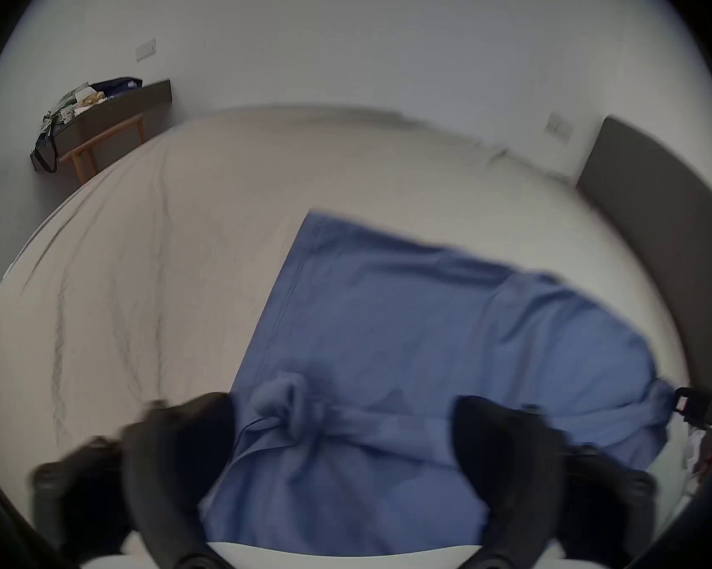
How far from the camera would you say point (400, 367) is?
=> 189 mm
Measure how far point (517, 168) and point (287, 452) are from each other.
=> 1068 mm
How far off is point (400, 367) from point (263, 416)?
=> 114 mm
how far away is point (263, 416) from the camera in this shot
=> 141 mm
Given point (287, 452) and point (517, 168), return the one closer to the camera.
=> Point (287, 452)
